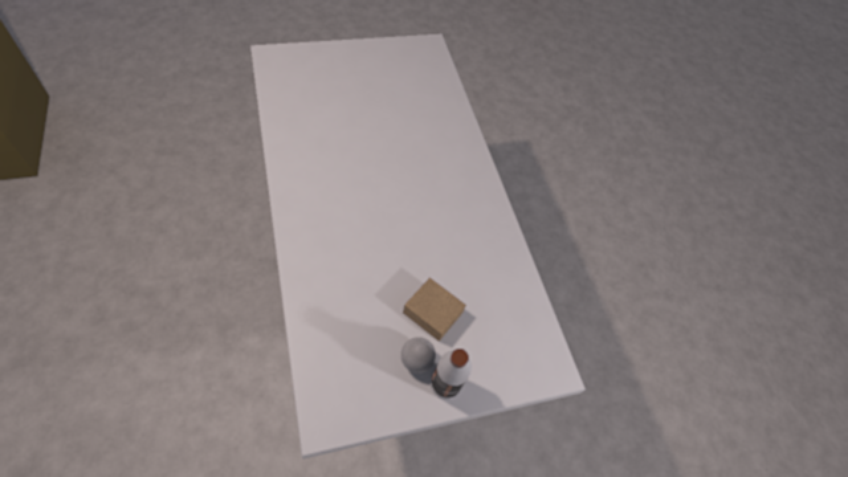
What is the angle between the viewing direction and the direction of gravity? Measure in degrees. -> About 33 deg
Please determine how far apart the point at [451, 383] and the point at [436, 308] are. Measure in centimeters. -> About 18 cm
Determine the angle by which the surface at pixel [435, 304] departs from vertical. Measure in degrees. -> About 90 deg
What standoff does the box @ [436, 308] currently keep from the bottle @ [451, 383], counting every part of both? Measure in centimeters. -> About 6 cm
